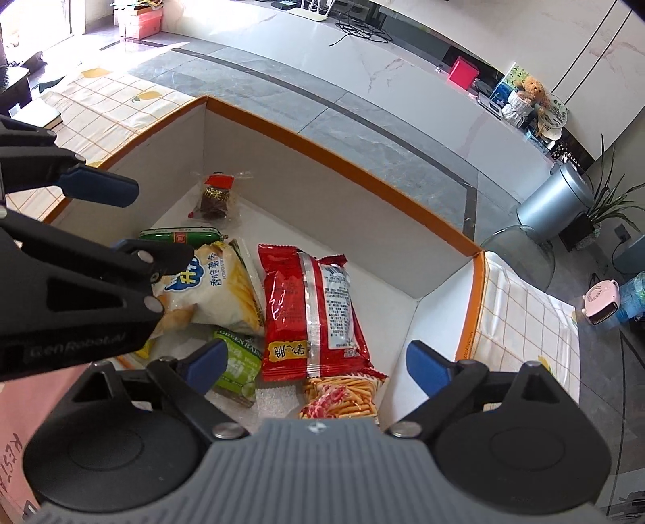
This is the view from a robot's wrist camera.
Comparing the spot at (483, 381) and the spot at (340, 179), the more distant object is the spot at (340, 179).
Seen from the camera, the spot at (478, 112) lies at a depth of 44.3 in.
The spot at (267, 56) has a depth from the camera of 51.5 in.
